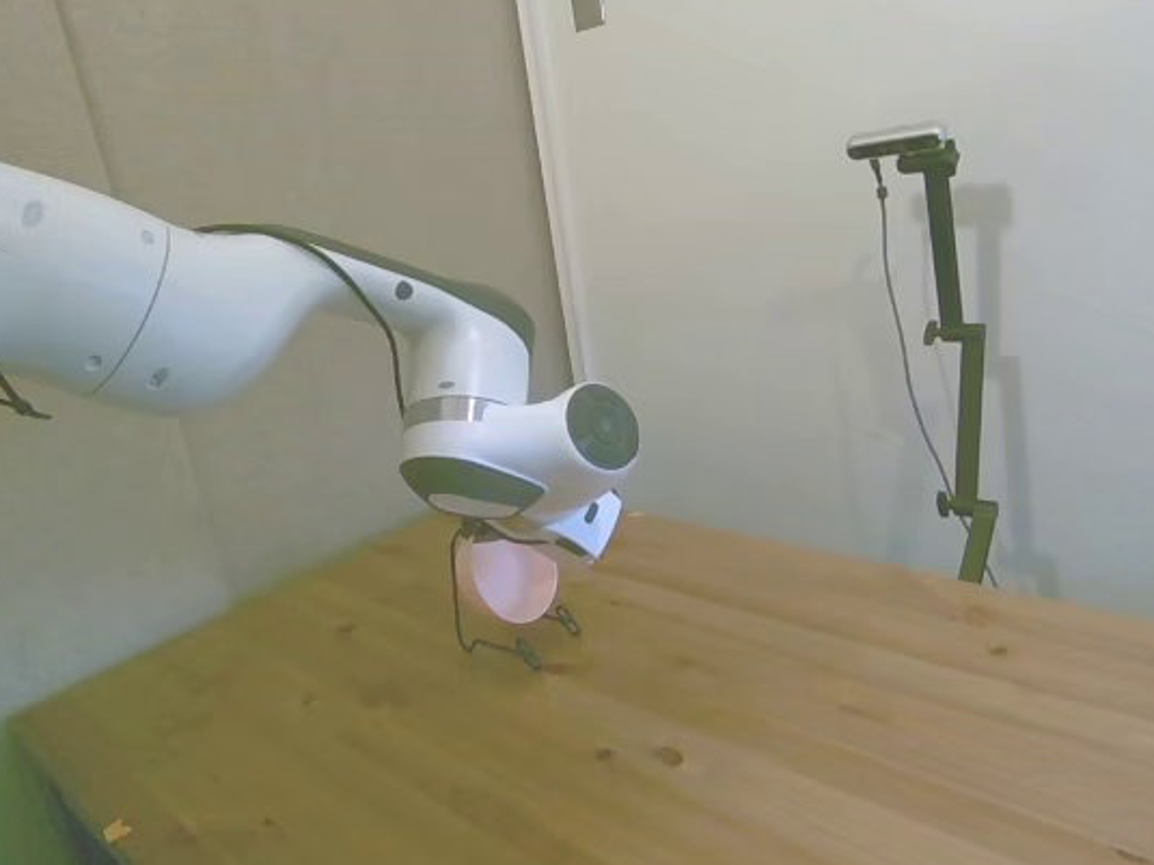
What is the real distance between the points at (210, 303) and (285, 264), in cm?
7.0
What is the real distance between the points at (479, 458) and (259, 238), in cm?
20.9
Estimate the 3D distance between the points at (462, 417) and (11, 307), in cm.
28.4
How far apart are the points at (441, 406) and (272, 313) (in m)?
0.153
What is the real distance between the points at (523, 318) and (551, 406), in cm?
9.5
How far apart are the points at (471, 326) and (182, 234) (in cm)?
22.2
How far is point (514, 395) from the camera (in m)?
0.656
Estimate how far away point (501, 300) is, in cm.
67.4
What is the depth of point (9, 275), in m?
0.404
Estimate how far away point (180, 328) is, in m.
0.458
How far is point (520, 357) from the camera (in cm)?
67.5
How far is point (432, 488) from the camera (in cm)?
62.5
